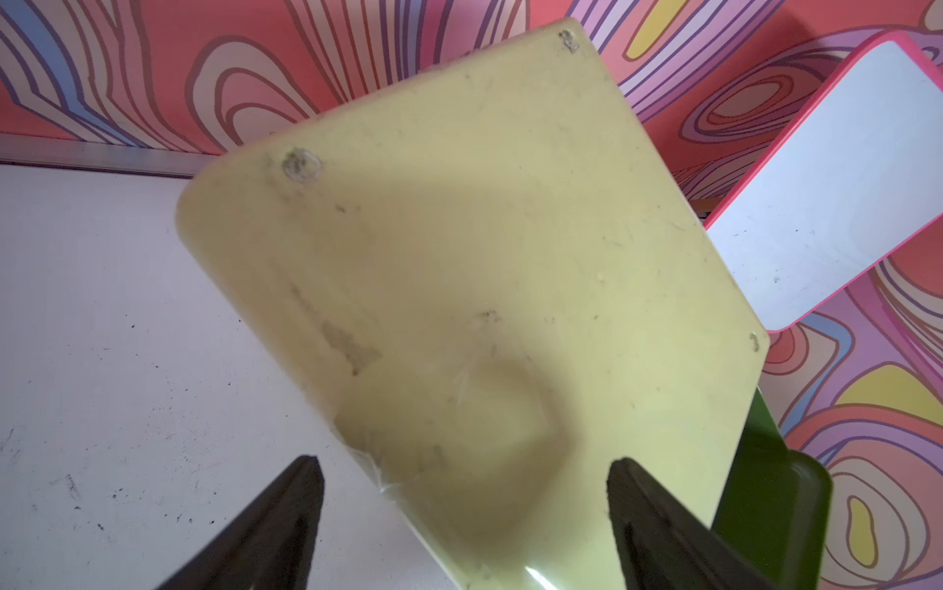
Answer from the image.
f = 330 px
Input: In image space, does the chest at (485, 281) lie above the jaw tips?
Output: yes
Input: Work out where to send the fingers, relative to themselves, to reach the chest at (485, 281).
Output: right by 4 millimeters; up by 43 millimeters; forward by 33 millimeters
